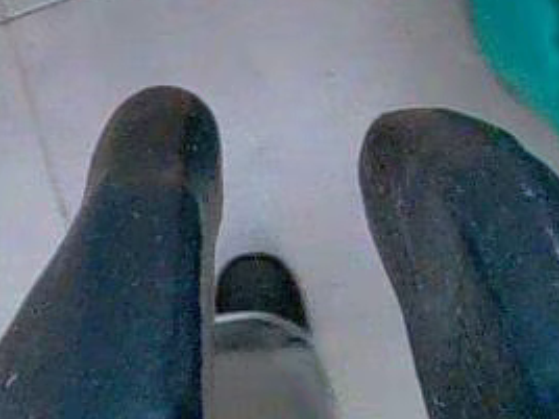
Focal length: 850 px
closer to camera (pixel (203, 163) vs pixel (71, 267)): pixel (71, 267)
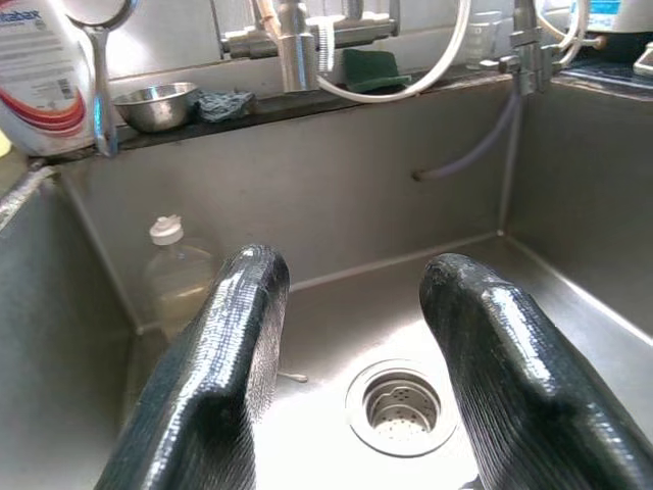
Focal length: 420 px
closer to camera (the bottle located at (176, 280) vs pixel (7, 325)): pixel (7, 325)
